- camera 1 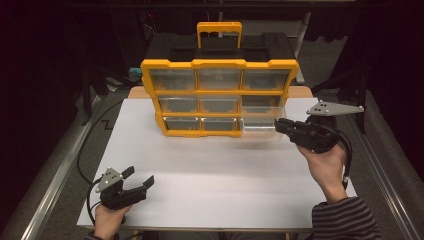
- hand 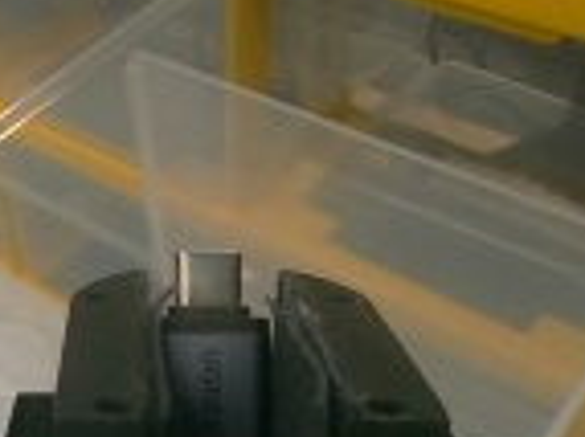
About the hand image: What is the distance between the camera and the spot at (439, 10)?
about 201 millimeters
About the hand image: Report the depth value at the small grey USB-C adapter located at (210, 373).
about 106 millimeters
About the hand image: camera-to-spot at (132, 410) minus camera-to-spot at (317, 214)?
about -119 millimeters
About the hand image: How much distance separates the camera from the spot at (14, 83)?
about 300 millimeters
